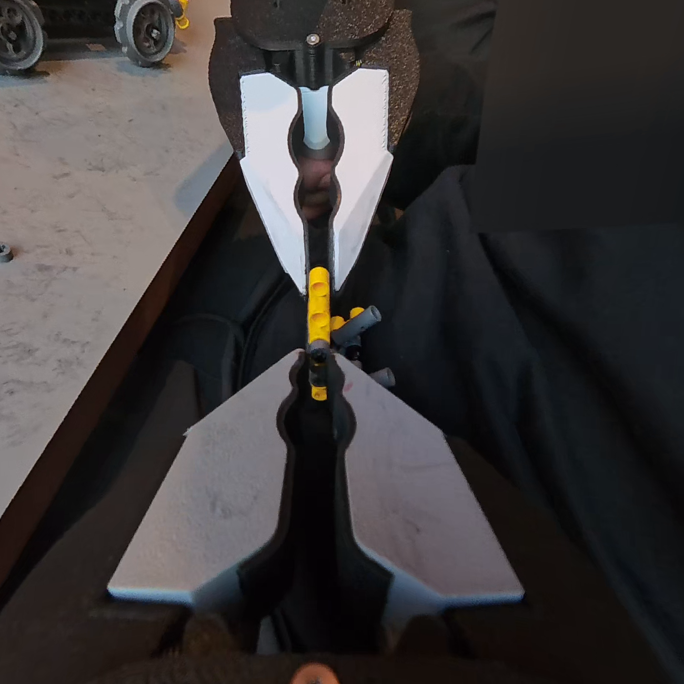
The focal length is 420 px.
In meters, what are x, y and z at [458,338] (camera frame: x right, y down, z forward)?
(0.040, 0.000, 0.153)

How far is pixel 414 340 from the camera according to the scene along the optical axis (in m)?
0.16

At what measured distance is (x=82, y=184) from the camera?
8.13 inches

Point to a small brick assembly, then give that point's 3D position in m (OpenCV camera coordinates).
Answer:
[318, 312], at (-0.009, -0.009, 0.157)

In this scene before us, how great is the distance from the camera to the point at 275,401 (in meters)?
0.10

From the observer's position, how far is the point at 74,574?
60 mm

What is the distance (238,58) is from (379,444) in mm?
192

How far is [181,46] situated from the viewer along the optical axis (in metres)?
0.33

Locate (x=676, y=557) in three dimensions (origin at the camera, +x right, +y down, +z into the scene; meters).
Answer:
(0.080, 0.053, 0.101)

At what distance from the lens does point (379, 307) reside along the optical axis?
0.18 m

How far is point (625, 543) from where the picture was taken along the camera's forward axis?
0.10m

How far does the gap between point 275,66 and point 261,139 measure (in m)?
0.04

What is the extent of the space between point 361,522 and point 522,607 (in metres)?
0.03

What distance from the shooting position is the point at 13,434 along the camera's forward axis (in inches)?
4.99

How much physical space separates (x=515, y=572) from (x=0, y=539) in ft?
0.46

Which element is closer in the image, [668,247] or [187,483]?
[187,483]
